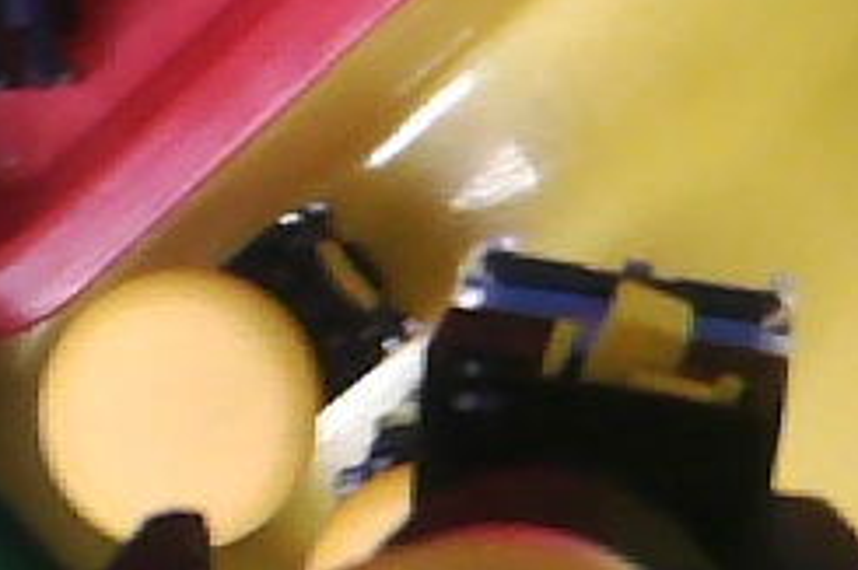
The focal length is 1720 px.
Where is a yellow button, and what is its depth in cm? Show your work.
Location: (180, 400)
Endpoints: (40, 399), (316, 409)
Span in the image = √((316 − 40)² + (409 − 399)²) = 276 px
Physical span ≈ 3.8 cm
Distance = focal length × physical span ÷ span in the image = 1720 × 3.8 ÷ 276 = 23.7 cm
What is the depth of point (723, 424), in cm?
12.1
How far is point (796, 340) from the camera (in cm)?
29.9
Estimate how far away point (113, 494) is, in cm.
23.6
